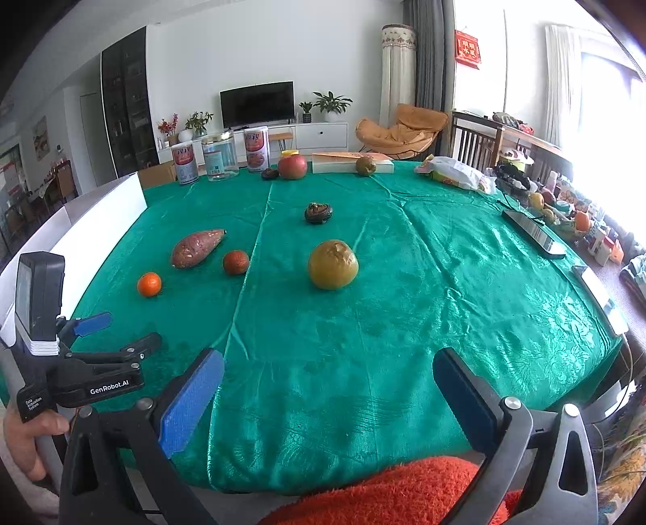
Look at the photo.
First claim: the sweet potato is nearer the camera than the apple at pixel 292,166. Second claim: the apple is nearer the camera than the sweet potato. Which is true, the second claim or the first claim?
The first claim

In the camera's view, should the gripper head right or left to get from the sweet potato to the dark fruit at pixel 317,214?
Right

Does the sweet potato fail to be farther from the lens than the apple?
Yes

After a left-right flip of the image, is the sweet potato to the right or left of the yellow-green fruit at pixel 333,267?
Right

